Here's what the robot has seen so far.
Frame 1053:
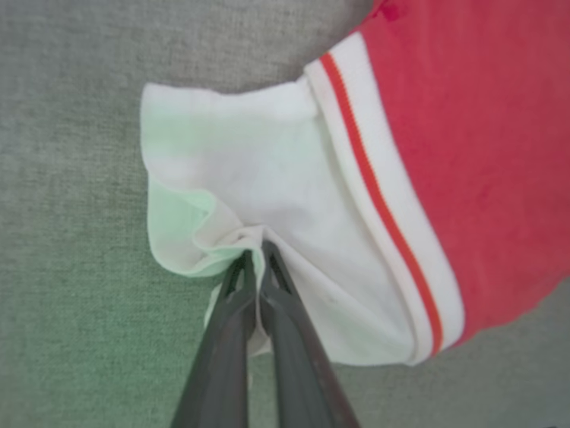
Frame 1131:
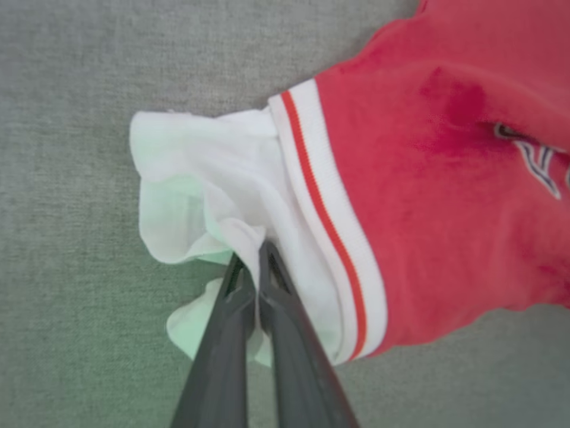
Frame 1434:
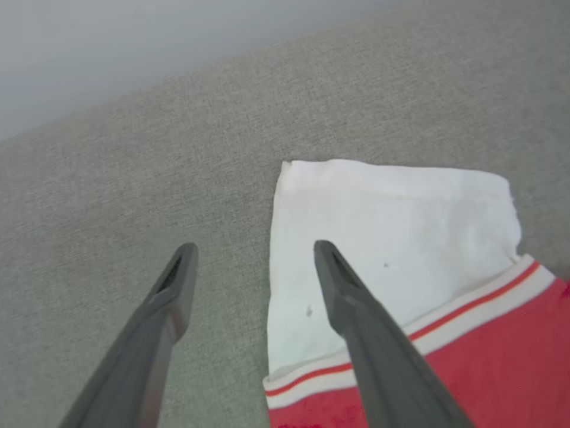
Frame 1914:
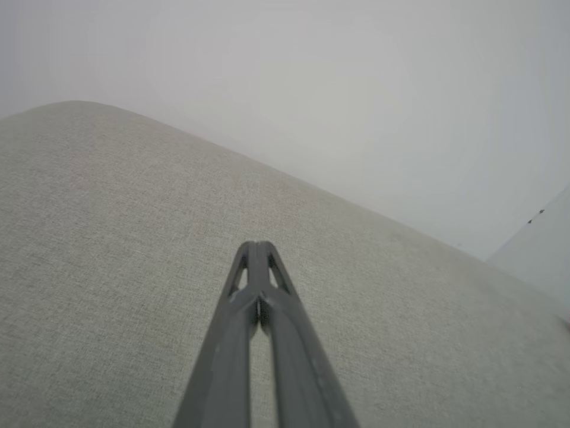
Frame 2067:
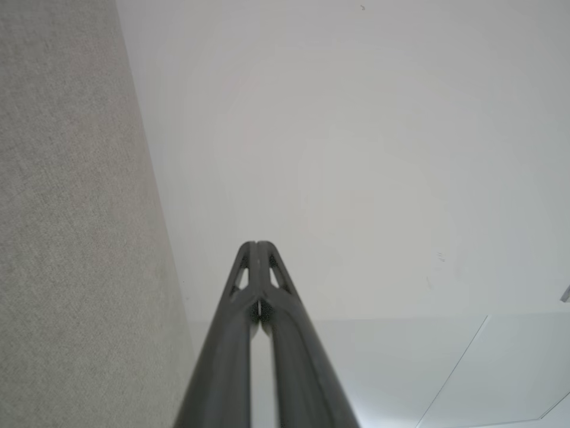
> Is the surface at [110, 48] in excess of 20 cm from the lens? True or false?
true
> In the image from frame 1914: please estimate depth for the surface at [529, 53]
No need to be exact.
approximately 55 cm
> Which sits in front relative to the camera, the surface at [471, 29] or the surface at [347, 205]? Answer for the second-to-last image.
the surface at [347, 205]
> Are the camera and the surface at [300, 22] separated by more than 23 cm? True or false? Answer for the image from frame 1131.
false
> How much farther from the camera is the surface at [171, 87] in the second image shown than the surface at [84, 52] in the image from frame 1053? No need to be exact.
3 cm
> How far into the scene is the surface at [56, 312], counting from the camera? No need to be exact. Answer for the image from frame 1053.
approximately 8 cm
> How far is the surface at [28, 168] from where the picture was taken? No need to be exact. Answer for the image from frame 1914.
approximately 25 cm
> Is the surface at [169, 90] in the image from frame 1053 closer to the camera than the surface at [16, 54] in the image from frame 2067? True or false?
true
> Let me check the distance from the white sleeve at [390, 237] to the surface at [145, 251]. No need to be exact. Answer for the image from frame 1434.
approximately 16 cm
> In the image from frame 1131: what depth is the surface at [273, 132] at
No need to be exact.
approximately 10 cm
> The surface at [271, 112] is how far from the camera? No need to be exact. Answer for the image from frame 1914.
approximately 60 cm
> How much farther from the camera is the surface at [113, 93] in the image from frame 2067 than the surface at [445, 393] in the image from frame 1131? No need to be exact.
11 cm
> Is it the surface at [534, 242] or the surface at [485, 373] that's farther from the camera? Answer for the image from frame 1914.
the surface at [534, 242]
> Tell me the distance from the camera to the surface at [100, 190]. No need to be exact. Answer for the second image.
approximately 9 cm
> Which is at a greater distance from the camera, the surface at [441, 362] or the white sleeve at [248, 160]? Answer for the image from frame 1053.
the surface at [441, 362]
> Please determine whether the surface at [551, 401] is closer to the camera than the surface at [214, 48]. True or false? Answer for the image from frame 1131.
false
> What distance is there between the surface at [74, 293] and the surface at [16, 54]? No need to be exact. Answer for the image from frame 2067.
approximately 16 cm
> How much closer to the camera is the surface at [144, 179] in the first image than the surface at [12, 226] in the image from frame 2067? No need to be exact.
6 cm
